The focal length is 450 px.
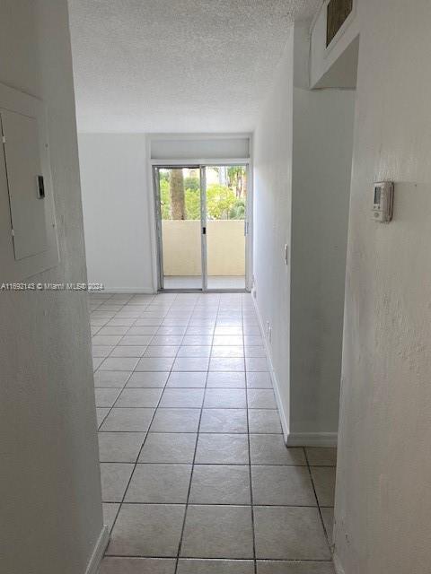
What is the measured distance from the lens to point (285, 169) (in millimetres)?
2740

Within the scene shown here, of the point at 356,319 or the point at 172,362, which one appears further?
the point at 172,362

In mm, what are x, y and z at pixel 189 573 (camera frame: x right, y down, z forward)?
(-104, 1166, 1827)

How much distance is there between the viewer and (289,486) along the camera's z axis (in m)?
2.34

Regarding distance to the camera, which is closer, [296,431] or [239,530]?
[239,530]

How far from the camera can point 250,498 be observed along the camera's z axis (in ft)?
7.42

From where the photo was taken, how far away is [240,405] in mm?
3236

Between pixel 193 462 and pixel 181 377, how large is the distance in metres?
1.23

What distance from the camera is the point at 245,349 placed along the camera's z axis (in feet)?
14.4

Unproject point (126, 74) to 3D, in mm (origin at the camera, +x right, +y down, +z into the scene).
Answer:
(-629, -1495, 3164)

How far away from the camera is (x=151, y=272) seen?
6918 millimetres

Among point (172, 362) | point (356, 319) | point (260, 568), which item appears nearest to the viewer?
point (356, 319)

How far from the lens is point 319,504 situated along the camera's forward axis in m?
2.21

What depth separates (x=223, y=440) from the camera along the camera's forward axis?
2781mm

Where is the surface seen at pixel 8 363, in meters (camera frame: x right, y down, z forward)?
(-0.53, 0.20, 1.15)

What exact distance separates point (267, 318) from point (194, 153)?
3.27 m

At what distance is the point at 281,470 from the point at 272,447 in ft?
0.74

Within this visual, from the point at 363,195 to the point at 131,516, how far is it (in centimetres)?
179

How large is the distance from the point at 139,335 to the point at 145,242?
225 cm

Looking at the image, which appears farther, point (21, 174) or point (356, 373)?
point (356, 373)

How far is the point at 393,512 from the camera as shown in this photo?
1176 millimetres

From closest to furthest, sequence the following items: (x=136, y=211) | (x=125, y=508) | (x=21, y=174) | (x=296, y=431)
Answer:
(x=21, y=174) → (x=125, y=508) → (x=296, y=431) → (x=136, y=211)

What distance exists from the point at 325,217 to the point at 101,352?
9.24 ft
